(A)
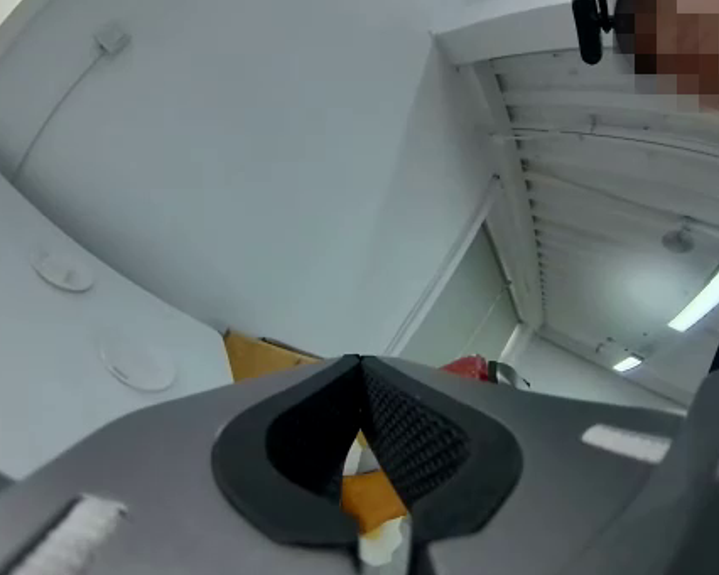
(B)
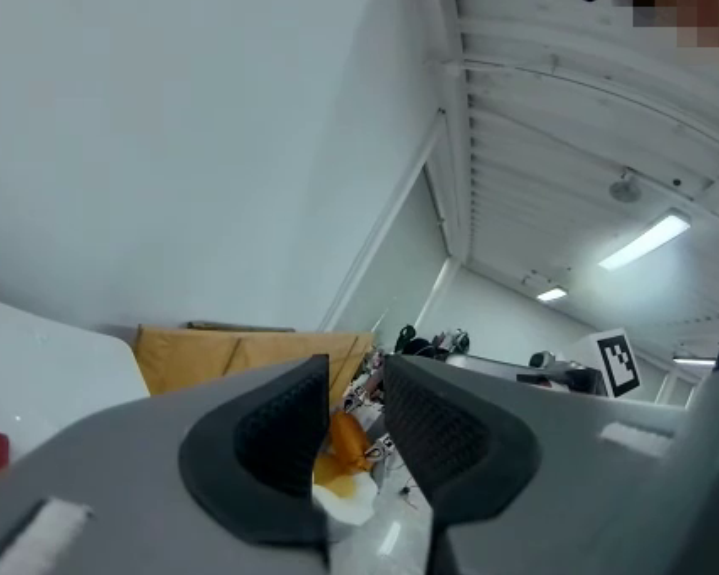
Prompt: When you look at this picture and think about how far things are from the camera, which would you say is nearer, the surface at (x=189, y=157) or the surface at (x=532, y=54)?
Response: the surface at (x=189, y=157)

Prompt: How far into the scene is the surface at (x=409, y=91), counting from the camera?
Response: 125cm

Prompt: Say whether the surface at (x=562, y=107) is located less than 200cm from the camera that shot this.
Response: yes

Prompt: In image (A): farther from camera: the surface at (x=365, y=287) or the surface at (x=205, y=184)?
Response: the surface at (x=365, y=287)

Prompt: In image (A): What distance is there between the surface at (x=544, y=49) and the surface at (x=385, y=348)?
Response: 183cm

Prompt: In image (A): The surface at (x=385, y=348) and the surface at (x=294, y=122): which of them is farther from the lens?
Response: the surface at (x=385, y=348)

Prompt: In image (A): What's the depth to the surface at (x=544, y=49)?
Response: 64cm

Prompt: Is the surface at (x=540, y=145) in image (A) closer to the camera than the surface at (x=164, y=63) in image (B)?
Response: no

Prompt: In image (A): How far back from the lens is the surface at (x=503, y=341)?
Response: 414cm

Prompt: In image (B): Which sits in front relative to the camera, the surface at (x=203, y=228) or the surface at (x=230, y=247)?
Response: the surface at (x=203, y=228)

